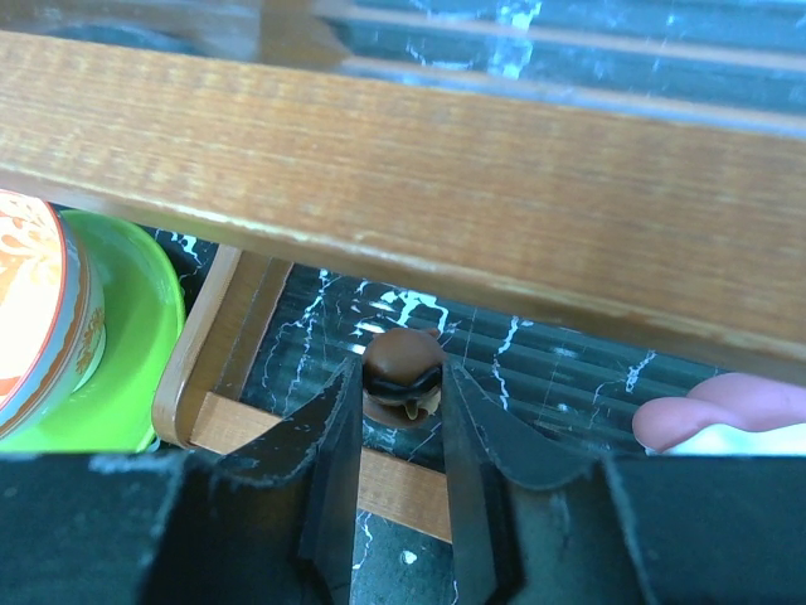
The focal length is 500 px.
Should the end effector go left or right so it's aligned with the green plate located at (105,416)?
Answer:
left
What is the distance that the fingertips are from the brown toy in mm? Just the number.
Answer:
10
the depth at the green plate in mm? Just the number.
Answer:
217
